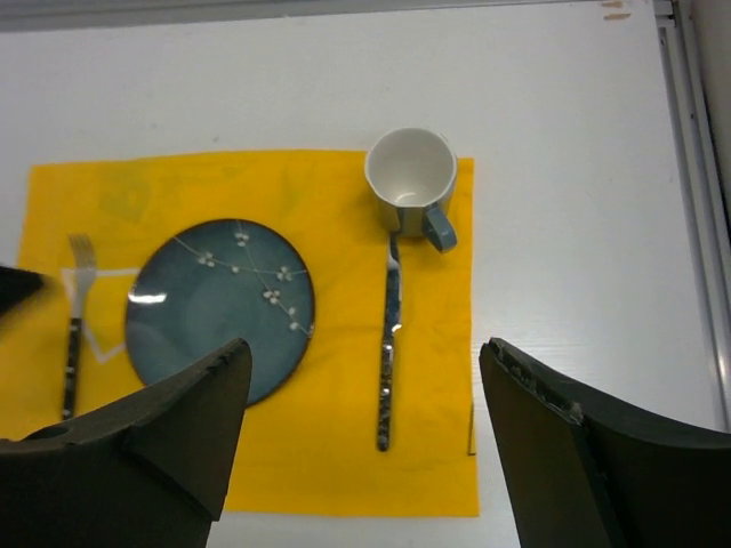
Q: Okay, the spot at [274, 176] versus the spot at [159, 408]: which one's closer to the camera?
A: the spot at [159, 408]
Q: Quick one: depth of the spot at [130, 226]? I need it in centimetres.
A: roughly 53.2 centimetres
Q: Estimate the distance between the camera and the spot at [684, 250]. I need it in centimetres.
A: roughly 47.0 centimetres
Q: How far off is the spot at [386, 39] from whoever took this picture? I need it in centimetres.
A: roughly 57.1 centimetres
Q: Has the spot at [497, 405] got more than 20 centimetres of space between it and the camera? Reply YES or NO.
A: NO
